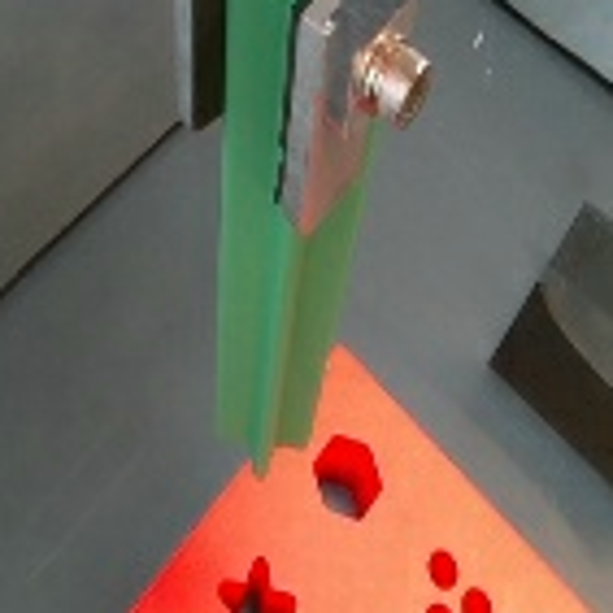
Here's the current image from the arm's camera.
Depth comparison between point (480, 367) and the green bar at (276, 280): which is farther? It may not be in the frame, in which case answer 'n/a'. point (480, 367)
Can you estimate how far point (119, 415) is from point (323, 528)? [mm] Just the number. 139
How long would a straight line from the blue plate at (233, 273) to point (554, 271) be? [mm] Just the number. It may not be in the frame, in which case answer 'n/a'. n/a
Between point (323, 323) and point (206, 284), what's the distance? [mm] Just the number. 257
